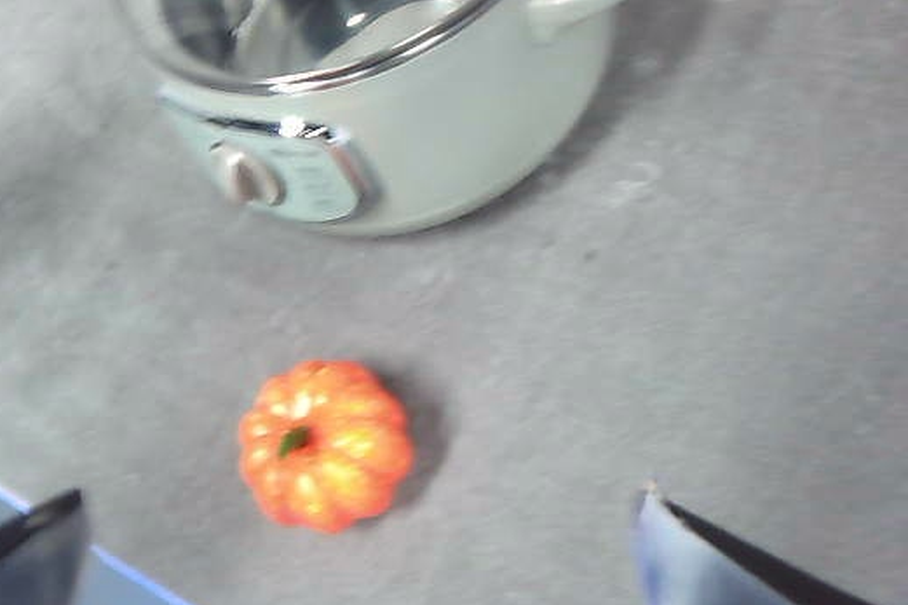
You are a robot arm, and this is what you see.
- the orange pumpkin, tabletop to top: 5.5 cm
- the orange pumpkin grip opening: 7.9 cm
